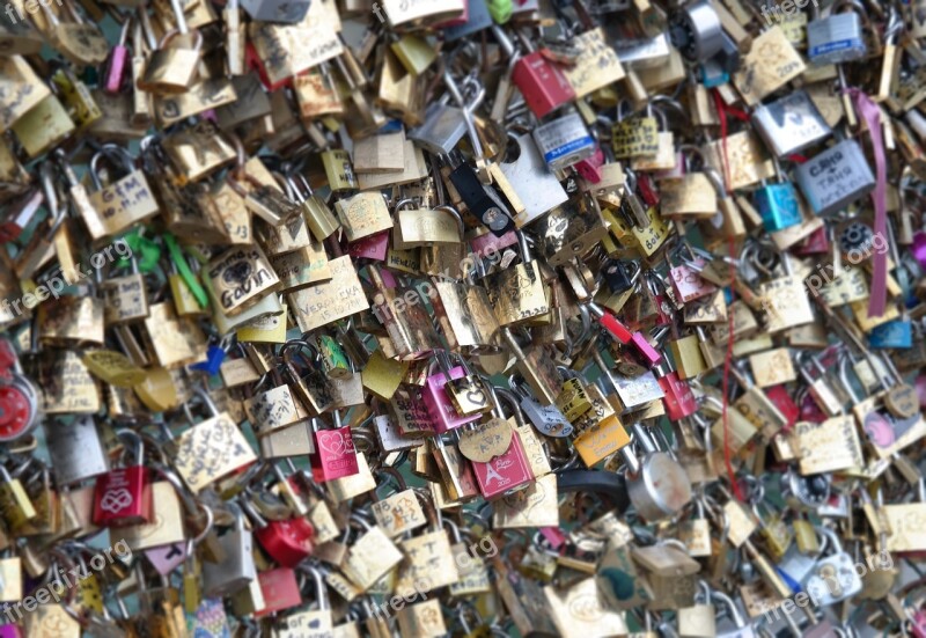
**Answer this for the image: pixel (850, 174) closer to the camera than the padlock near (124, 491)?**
no

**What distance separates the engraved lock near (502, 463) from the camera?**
47.0 inches

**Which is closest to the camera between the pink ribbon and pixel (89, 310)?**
pixel (89, 310)

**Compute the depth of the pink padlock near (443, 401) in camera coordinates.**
46.5 inches

